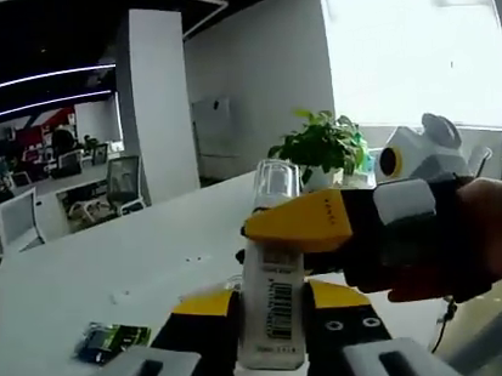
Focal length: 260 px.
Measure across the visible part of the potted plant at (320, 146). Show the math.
Actual size ≈ 29.8 cm
Edges: (300, 129), (351, 174)
Apparent size = √((351 - 300)² + (174 - 129)²) = 68 px
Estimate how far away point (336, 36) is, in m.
2.34
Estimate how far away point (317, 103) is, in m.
2.62
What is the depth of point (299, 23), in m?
2.52
